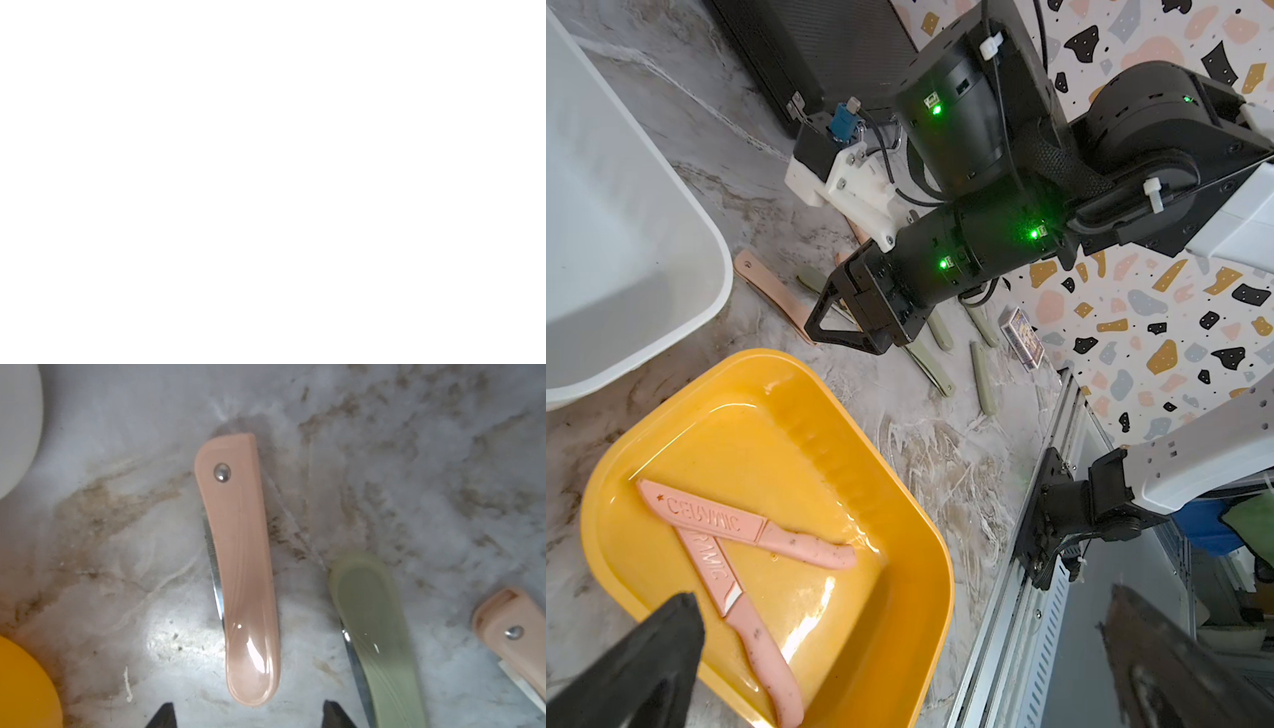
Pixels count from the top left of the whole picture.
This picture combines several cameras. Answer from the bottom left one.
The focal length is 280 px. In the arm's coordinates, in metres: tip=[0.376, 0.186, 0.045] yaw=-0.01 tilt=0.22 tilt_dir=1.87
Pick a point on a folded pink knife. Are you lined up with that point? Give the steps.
Folded pink knife: at (239, 577)
Spot straight below the gripper: (256, 675)
Error right in the image ~ -0.007 m
Error up in the image ~ 0.039 m
Image right, in the arm's axes = (cos(yaw), sin(yaw)) = (cos(-0.01), sin(-0.01)) = (1.000, -0.010)
Image up, in the arm's axes = (-sin(yaw), cos(yaw)) = (0.010, 1.000)
Move = error right * image right + error up * image up = -0.007 * (1.000, -0.010) + 0.039 * (0.010, 1.000) = (-0.007, 0.039) m
Goal = tip + move = (0.376, 0.186) + (-0.007, 0.039) = (0.369, 0.225) m
Distance to move = sqrt((-0.007)**2 + 0.039**2) = 0.040 m
Lined up (within 0.02 m)? 0.040 >= 0.02, so no
